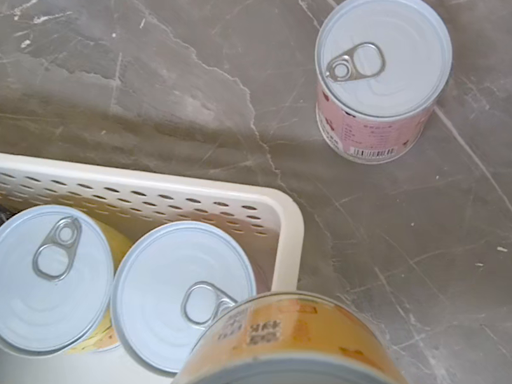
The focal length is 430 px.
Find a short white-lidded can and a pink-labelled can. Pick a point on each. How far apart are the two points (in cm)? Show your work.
Short white-lidded can: at (185, 276), depth ≈ 22.3 cm
Pink-labelled can: at (384, 38), depth ≈ 24.5 cm
Offset across the image ≈ 16.5 cm
Depth offset = 24.5 − 22.3 = 2.2 cm
Distance = √(offset across the image² + depth offset²) = √(16.5² + 2.2²) = 16.6 cm
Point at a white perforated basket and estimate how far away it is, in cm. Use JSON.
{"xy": [134, 199], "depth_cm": 23.1}
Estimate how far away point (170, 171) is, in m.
0.30
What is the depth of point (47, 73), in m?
0.32
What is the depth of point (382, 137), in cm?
25.3
